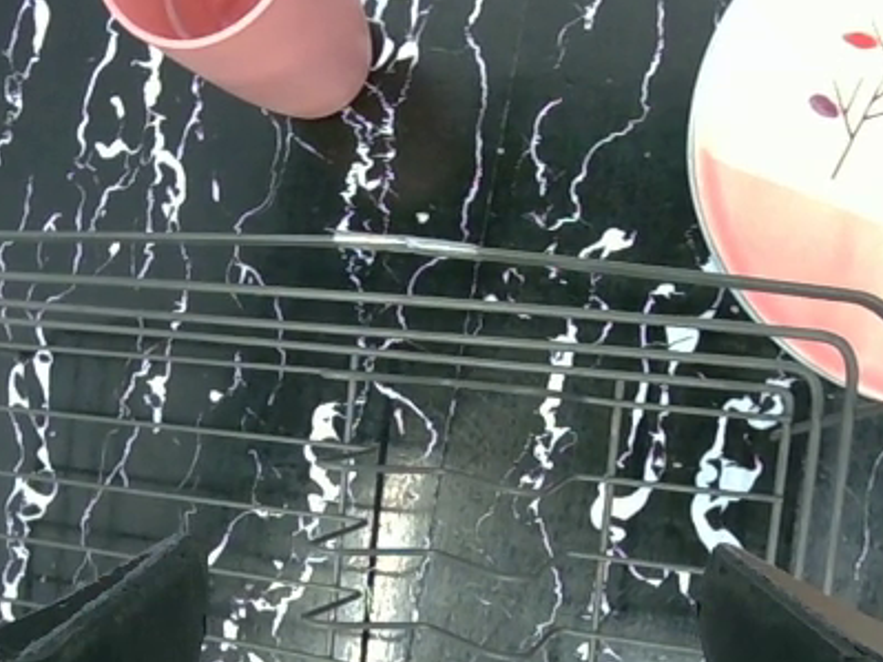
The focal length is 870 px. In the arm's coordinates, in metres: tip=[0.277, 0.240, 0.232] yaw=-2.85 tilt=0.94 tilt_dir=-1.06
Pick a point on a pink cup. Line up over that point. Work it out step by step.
Pink cup: pixel (262, 21)
Spot straight below the gripper: (598, 517)
Error right in the picture ≈ -0.091 m
Error up in the picture ≈ 0.163 m
Picture right, in the arm's axes = (cos(yaw), sin(yaw)) = (cos(-2.85), sin(-2.85)) = (-0.958, -0.287)
Picture up, in the arm's axes = (-sin(yaw), cos(yaw)) = (0.287, -0.958)
Move = error right × picture right + error up × picture up = -0.091 × (-0.958, -0.287) + 0.163 × (0.287, -0.958) = (0.134, -0.130) m
New position = tip + move = (0.277, 0.240) + (0.134, -0.130) = (0.411, 0.110) m
Length of the move = √(0.134² + (-0.130)²) = 0.187 m
Lined up before the move (within 0.02 m)? 0.187 ≥ 0.02, so no
